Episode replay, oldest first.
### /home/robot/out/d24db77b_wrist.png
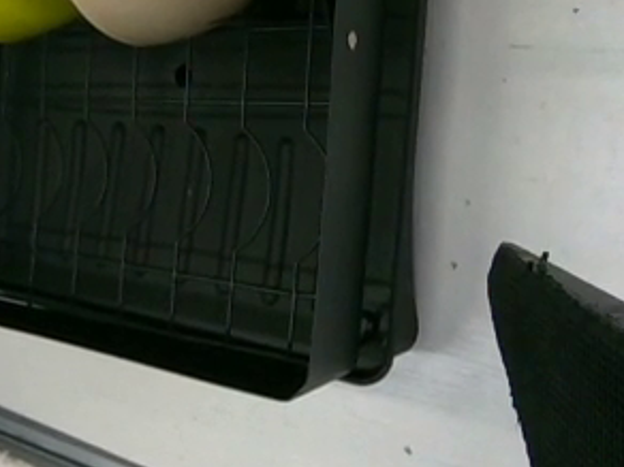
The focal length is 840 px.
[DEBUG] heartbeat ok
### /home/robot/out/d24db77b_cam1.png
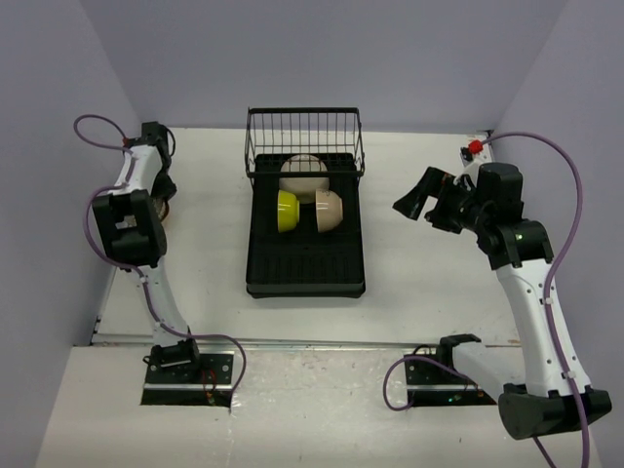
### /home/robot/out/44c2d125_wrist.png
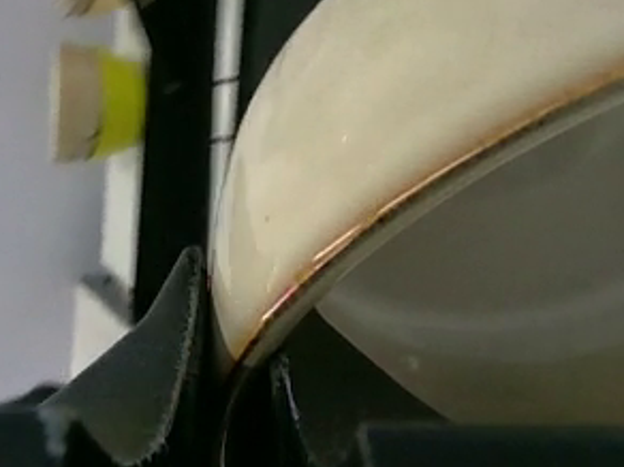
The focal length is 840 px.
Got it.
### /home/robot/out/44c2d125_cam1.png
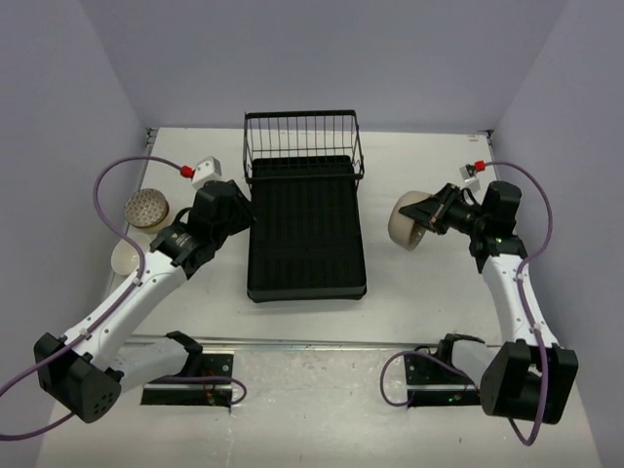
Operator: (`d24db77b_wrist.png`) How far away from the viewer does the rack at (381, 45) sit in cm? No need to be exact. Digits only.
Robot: 37
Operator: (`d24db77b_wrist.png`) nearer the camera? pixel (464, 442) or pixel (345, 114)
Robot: pixel (345, 114)
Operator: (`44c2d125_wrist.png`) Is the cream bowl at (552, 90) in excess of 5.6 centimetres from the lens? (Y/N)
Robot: Y
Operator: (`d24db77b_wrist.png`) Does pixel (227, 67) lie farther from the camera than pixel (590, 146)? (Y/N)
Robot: Y
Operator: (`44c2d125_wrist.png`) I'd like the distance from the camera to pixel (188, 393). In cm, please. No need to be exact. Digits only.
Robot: 9
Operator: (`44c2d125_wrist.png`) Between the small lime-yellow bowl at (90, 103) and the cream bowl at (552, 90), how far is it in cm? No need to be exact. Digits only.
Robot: 70
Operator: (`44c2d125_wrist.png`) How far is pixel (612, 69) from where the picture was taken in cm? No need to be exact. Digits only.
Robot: 8
